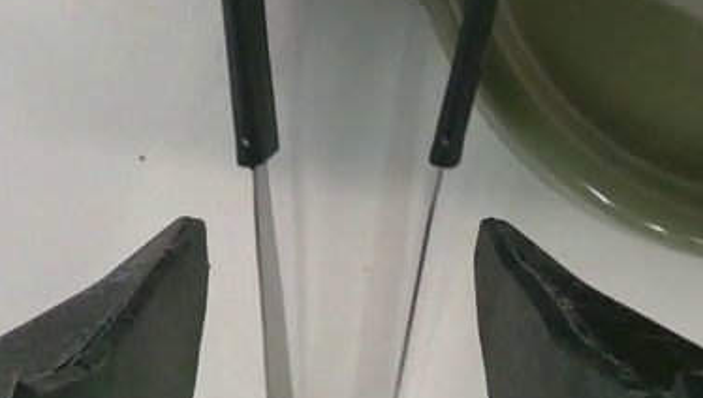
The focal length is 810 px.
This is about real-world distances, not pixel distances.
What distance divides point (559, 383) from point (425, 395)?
4.11 inches

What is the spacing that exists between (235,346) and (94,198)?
0.157 feet

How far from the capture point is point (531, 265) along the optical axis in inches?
4.64

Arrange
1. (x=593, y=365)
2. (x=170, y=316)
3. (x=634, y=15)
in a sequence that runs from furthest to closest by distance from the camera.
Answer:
(x=634, y=15)
(x=170, y=316)
(x=593, y=365)

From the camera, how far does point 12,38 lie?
18.5 centimetres

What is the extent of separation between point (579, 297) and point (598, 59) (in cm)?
8.6

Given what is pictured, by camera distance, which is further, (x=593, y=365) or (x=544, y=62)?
(x=544, y=62)

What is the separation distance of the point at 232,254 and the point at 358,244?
0.029 meters

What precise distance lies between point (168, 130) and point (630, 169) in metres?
0.105

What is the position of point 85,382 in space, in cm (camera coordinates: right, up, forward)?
(-2.6, -1.8, 7.9)

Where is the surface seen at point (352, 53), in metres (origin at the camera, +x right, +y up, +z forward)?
(0.000, 0.034, 0.186)

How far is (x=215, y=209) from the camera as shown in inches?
7.47

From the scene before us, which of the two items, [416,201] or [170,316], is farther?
[416,201]

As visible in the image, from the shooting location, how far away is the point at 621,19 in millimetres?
175

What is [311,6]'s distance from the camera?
18.4cm

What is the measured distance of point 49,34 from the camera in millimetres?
185

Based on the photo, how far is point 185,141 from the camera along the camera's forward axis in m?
0.188

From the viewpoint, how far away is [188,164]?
18.8 cm

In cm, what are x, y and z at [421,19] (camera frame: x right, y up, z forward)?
(1.6, 4.1, 18.4)

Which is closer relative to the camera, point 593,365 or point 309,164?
point 593,365

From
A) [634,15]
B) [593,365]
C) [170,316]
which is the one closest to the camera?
[593,365]

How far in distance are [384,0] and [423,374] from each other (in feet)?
0.289

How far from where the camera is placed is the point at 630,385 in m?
0.079
